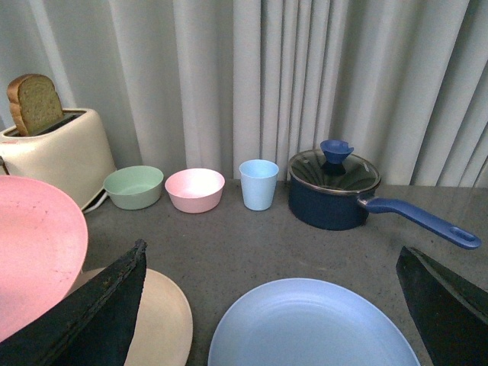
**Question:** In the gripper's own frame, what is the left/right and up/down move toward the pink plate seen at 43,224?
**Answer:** 231 millimetres to the left; 133 millimetres down

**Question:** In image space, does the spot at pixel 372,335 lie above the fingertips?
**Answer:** no

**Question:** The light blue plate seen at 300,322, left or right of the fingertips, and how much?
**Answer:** 63 millimetres to the right

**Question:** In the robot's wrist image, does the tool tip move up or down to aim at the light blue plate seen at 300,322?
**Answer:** down

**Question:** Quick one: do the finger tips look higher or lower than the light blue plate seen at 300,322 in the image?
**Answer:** higher

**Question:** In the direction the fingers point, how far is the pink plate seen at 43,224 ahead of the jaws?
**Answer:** approximately 191 millimetres

